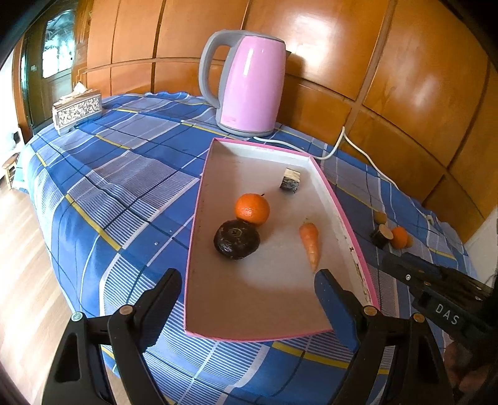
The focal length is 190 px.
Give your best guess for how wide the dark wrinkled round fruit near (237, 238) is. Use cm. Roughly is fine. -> That'd be about 4 centimeters.
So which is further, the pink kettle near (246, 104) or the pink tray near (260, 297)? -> Looks like the pink kettle.
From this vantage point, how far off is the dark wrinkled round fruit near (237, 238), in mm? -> 181 millimeters from the camera.
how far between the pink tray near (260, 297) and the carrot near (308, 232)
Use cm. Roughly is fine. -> It's about 9 centimeters.
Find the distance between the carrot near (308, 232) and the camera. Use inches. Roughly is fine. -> 8 inches, roughly.
